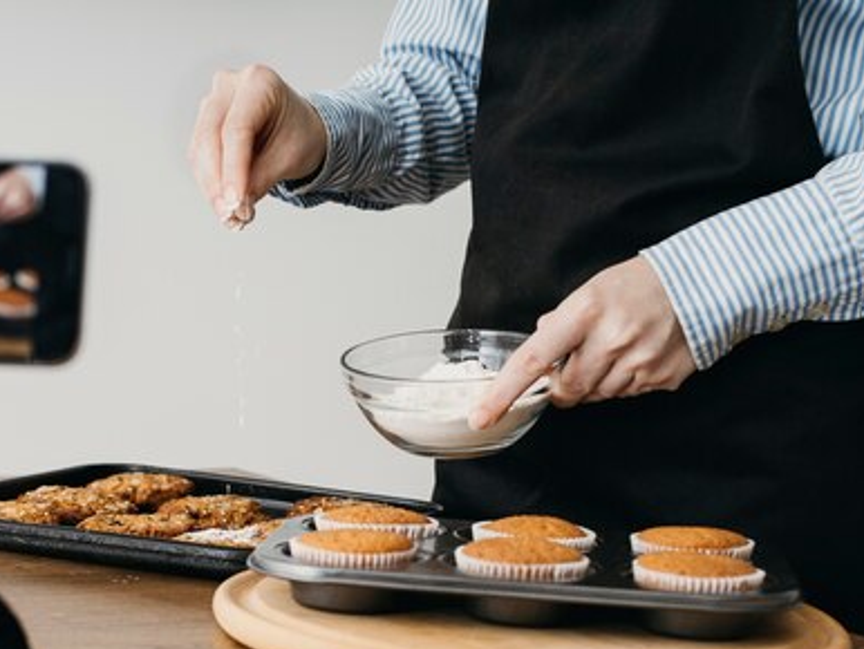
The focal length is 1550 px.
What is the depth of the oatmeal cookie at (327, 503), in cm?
139.4
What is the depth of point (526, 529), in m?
1.03
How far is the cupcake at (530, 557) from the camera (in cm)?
92.6
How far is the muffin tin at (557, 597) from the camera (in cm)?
91.2
